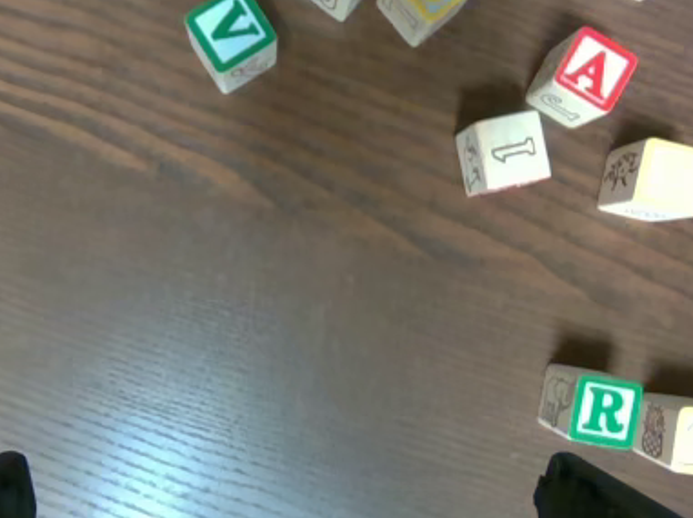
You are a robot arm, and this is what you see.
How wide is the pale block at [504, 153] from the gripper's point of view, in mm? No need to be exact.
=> 37 mm.
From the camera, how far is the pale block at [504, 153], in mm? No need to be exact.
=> 255 mm.
